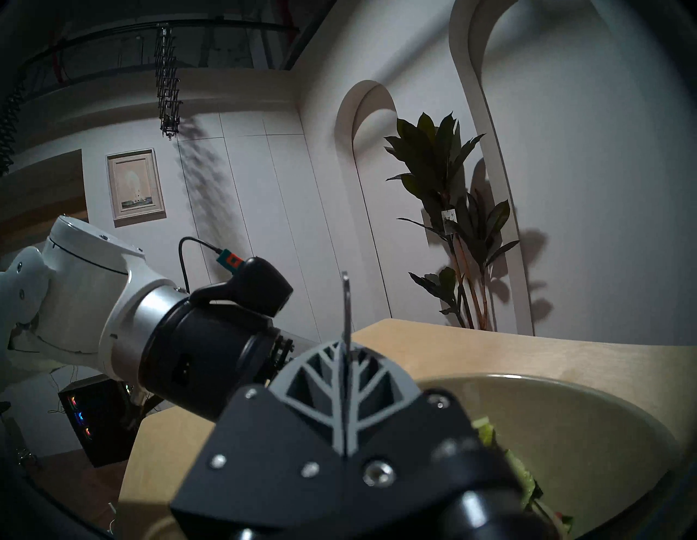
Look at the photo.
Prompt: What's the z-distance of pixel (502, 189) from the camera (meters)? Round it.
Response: around 1.33 m

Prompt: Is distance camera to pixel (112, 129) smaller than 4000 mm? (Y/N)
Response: Y

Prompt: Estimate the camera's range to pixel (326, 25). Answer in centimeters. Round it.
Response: around 197 cm

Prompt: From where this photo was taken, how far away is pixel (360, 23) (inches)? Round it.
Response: around 65 in

